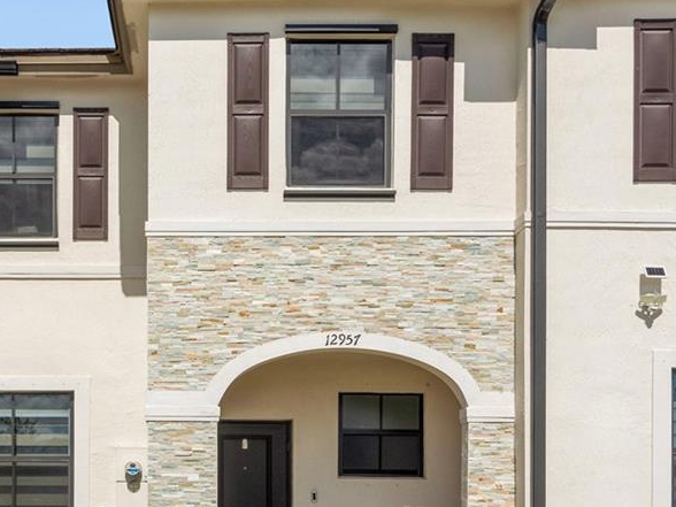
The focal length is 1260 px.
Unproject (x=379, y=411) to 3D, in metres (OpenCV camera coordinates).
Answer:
(0.49, 1.93, 15.47)

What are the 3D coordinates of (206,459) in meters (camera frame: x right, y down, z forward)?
(-1.44, 2.25, 13.62)

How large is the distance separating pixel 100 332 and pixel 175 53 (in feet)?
12.5

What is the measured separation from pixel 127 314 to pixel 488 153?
4.86 m

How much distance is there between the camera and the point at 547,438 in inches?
538

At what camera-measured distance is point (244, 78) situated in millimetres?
13968

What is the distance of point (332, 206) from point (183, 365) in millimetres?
2417

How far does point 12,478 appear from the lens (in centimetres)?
1517

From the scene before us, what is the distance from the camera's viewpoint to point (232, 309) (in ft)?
45.4

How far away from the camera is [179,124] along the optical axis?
1392cm

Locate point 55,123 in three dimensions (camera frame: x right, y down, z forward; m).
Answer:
(-3.64, -1.68, 15.97)

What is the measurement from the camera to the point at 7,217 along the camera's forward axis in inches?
620

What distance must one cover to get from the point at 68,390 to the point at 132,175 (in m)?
2.87

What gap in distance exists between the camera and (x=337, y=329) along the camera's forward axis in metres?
13.9

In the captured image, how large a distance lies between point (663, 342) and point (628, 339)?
1.24 ft

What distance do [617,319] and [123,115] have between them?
259 inches

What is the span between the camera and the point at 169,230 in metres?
13.8

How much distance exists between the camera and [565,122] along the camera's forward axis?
45.8 ft
